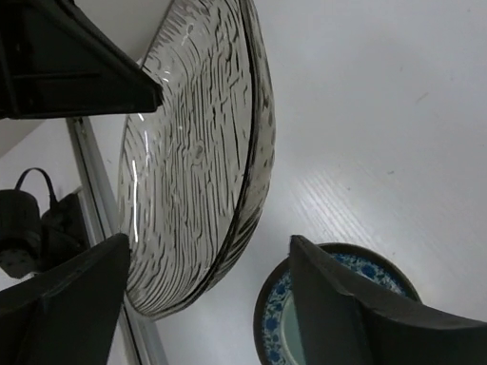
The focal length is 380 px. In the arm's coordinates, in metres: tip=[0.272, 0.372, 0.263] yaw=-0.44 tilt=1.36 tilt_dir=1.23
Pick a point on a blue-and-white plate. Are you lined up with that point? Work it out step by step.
Blue-and-white plate: at (276, 323)
Where the gripper would land if lowered vertically: (331, 323)
Offset right in the image ≈ -0.052 m
Offset up in the image ≈ 0.002 m
Image right, in the arm's axes = (cos(yaw), sin(yaw)) = (cos(-0.44), sin(-0.44)) = (0.905, -0.426)
Image up, in the arm's axes = (-sin(yaw), cos(yaw)) = (0.426, 0.905)
Move = offset right · image right + offset up · image up = -0.052 · (0.905, -0.426) + 0.002 · (0.426, 0.905) = (-0.046, 0.024) m
Goal = tip + move = (0.272, 0.372) + (-0.046, 0.024) = (0.226, 0.396) m
Distance to move = √((-0.046)² + 0.024²) = 0.052 m
Lined up (within 0.02 m)? 0.052 ≥ 0.02, so no
